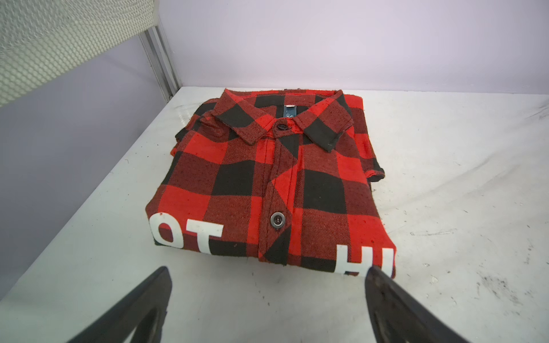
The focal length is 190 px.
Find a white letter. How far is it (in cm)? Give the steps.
Location: (206, 229)
Edge pixels: (200, 251), (205, 222)
Size in pixels = sqrt((205 - 200)^2 + (251 - 222)^2) = 29 px
Real size: about 2.5 cm
Distance from the camera = focal length * real size / size in pixels = 190 * 2.5 / 29 = 16.4 cm
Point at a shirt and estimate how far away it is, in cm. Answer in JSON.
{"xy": [264, 192], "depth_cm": 16.6}
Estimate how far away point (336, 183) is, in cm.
17.7
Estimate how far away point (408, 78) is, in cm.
36.6
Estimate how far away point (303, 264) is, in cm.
15.1
